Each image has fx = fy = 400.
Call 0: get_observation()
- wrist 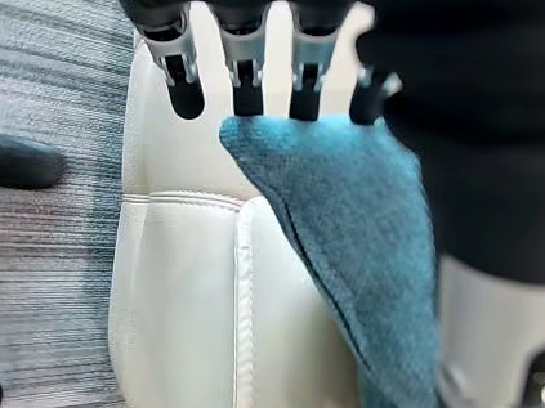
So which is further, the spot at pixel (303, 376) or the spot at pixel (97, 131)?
the spot at pixel (97, 131)
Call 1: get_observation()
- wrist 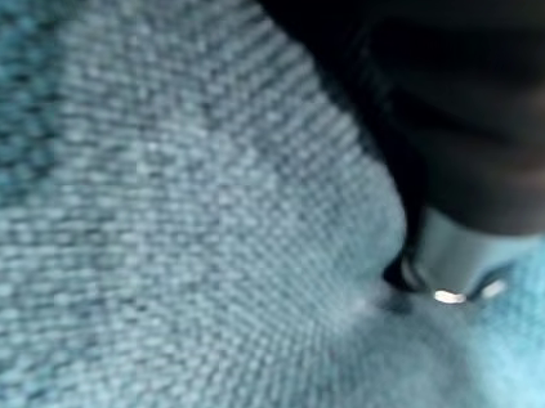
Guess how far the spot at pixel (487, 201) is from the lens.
66 millimeters
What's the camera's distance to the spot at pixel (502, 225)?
71 millimeters
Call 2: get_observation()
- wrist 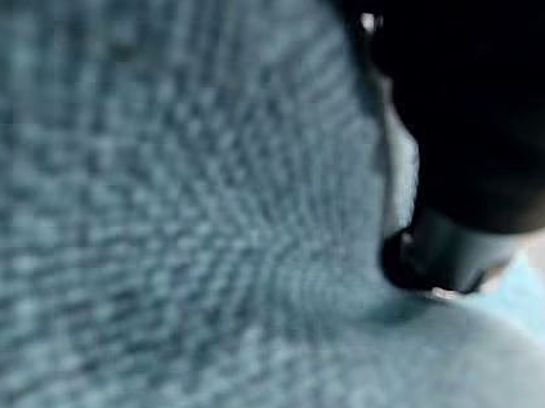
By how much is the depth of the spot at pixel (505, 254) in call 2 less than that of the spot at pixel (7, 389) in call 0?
489 millimeters
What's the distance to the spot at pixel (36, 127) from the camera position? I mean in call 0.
565 millimeters
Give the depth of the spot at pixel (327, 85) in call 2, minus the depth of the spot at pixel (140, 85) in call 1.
23 millimeters
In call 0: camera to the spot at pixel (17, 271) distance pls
559 millimeters
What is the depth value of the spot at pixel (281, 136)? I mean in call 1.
65 millimeters
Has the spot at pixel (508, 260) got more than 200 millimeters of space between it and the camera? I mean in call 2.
no
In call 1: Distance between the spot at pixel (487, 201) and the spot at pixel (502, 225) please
8 millimeters
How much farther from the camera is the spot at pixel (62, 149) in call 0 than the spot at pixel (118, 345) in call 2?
525 millimeters
